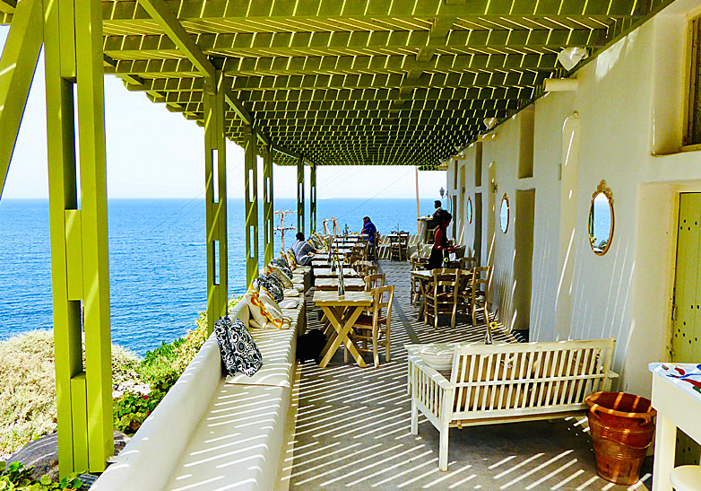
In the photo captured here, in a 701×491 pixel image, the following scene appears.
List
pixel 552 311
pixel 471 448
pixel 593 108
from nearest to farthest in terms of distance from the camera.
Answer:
1. pixel 471 448
2. pixel 593 108
3. pixel 552 311

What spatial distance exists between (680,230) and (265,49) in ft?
11.9

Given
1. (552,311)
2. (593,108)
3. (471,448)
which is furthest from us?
(552,311)

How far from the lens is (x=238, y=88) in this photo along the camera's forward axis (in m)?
6.49

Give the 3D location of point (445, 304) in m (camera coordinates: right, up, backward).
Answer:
(1.64, -1.02, -9.67)

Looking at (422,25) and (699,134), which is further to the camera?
(422,25)

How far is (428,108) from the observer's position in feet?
26.9

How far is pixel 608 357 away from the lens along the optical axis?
430cm

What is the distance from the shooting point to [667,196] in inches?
164

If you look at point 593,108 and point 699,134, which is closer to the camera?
point 699,134

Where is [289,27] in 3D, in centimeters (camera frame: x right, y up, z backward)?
(-51, 182, -466)

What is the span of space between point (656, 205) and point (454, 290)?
4.63m

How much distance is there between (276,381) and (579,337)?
9.84ft

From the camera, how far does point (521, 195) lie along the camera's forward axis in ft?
26.5

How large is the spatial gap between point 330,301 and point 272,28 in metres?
3.11

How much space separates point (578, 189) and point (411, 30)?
2341 mm

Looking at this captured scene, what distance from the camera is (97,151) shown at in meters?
2.46

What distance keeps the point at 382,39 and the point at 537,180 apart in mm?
3054

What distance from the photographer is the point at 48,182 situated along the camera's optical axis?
94.1 inches

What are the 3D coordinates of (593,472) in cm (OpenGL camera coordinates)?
(172, -161, -399)

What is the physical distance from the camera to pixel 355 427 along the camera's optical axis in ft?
15.8

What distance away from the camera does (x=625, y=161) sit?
4.49 meters

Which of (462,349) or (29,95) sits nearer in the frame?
(29,95)
